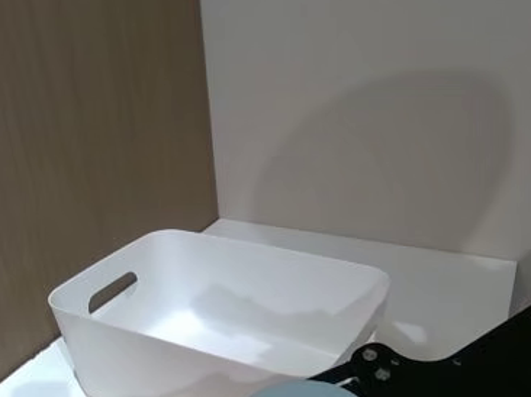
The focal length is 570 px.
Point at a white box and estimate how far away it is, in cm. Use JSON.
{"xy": [222, 319], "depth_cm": 70.0}
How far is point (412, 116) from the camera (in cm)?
74.9
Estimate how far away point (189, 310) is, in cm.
71.3
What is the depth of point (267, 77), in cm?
81.3
